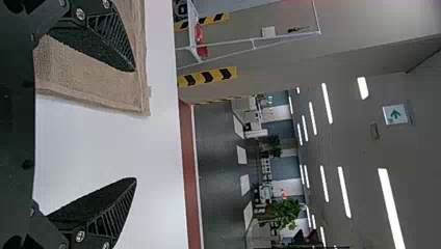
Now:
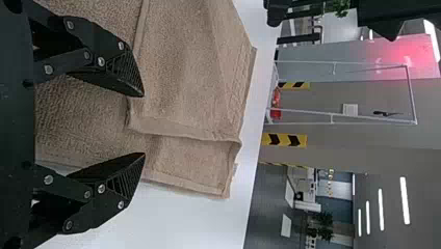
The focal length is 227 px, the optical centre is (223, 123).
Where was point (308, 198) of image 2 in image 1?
[255, 127]
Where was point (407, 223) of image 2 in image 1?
[331, 123]
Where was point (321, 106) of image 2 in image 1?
[243, 34]
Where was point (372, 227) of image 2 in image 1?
[309, 135]
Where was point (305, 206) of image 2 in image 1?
[254, 134]
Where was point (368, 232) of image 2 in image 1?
[307, 140]
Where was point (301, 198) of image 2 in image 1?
[249, 128]
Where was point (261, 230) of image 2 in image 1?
[220, 164]
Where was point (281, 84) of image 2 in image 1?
[201, 20]
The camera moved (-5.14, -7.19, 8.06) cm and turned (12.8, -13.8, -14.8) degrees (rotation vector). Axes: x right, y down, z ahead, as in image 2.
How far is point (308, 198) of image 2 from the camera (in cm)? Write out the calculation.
In image 1: (255, 127)
Lens distortion: small
With the camera's turn undone = (255, 127) rotated by (-12.8, 13.8, 14.8) degrees = (306, 197)
Disparity in x = 306 - 308 = -2 px, too small to triangulate
Estimated depth ~ 858.3 cm
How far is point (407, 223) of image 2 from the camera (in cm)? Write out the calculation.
In image 1: (331, 123)
Lens distortion: small
With the camera's turn undone = (331, 123) rotated by (-12.8, 13.8, 14.8) degrees = (403, 221)
Disparity in x = 403 - 407 = -4 px, too small to triangulate
Estimated depth ~ 498.3 cm
